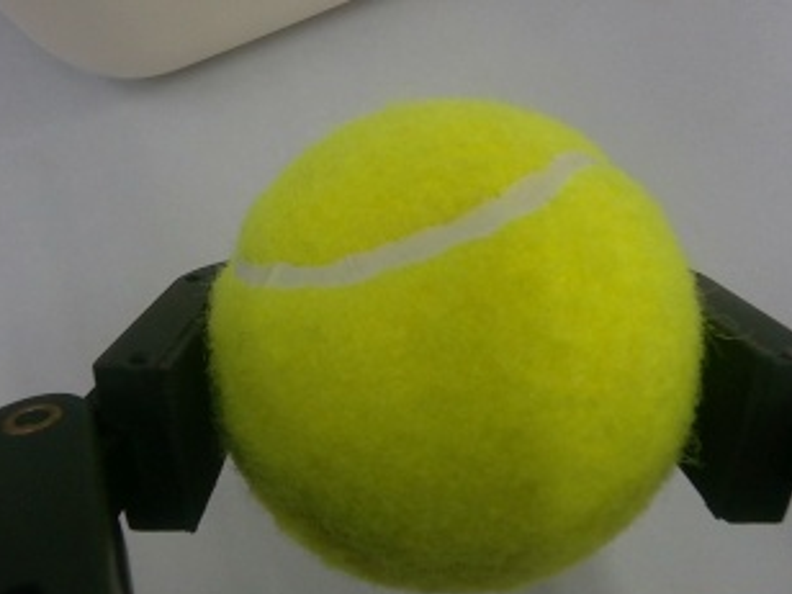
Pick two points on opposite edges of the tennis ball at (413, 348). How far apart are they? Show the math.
Real size ≈ 6.4 cm
Edges: (211, 363), (699, 329)
Size in pixels = √((699 - 211)² + (363 - 329)²) = 489 px
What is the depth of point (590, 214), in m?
0.065
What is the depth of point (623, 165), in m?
0.161
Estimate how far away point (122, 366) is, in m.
0.070
